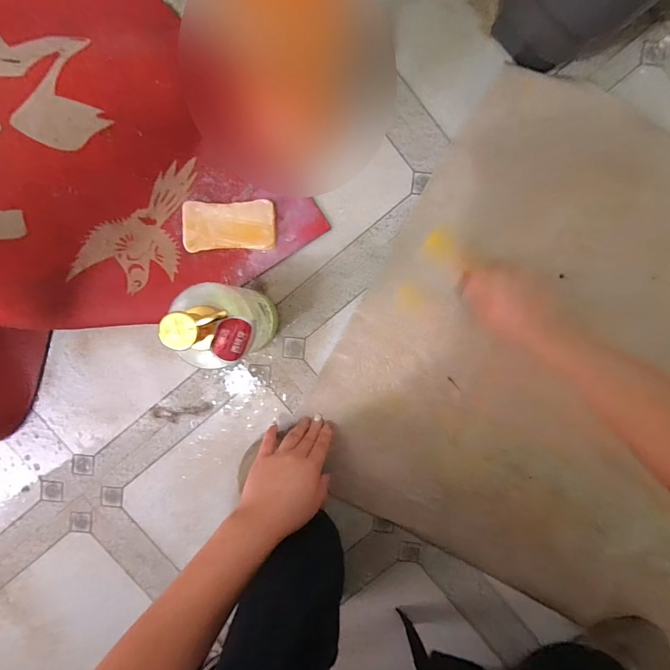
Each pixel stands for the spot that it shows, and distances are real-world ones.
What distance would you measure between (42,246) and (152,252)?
4.03 inches

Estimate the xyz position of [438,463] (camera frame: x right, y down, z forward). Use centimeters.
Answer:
(13.4, 16.6, 47.4)

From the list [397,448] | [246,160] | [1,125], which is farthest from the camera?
[397,448]

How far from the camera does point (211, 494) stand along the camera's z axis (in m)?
0.481

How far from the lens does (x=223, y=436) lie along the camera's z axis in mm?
471

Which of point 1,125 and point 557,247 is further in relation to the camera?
point 557,247

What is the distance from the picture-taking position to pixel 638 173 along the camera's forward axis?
44.2 cm

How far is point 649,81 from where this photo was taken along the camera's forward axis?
436 millimetres

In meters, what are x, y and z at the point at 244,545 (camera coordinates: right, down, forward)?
(-0.076, 0.177, 0.310)

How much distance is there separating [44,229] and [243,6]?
0.297 meters

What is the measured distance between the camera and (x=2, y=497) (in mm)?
472

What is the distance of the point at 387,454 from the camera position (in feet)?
1.561

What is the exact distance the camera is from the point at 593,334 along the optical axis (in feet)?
1.482

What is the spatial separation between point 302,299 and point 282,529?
25.0cm

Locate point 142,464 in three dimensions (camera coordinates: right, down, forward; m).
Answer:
(-0.245, 0.165, 0.470)

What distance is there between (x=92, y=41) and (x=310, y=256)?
1.053 ft

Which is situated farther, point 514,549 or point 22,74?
point 514,549

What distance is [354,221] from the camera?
444 mm

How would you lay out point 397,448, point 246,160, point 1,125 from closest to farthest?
point 1,125, point 246,160, point 397,448

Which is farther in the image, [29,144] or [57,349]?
[57,349]

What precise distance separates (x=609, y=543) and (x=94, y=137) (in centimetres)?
76.2

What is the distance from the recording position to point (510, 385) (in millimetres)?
453

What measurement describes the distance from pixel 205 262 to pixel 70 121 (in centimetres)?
17.6
